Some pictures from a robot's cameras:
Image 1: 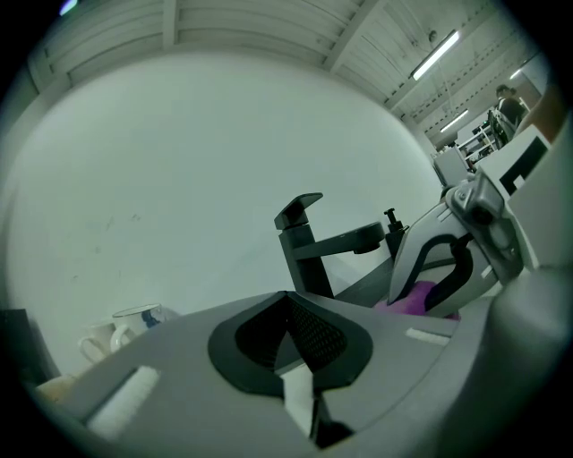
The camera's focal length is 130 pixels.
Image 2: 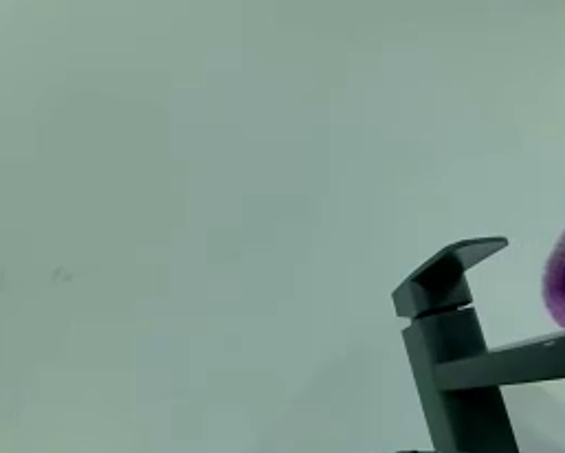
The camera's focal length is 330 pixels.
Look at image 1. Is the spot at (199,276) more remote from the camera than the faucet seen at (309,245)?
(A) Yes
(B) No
(A)

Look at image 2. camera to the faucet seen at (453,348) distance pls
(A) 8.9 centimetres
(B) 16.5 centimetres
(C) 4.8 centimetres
(B)

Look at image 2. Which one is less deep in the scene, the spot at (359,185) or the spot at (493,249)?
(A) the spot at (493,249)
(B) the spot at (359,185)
(A)

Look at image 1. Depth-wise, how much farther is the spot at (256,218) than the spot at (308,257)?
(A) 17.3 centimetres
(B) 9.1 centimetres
(B)

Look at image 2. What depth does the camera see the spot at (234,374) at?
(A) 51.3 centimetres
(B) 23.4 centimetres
(B)

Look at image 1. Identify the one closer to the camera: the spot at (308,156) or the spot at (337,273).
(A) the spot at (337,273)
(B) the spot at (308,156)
(A)

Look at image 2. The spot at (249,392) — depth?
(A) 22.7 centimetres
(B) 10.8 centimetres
(A)

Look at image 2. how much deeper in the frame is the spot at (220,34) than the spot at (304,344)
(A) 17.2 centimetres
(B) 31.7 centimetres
(A)

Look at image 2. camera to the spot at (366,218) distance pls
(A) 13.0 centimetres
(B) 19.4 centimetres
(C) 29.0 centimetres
(C)

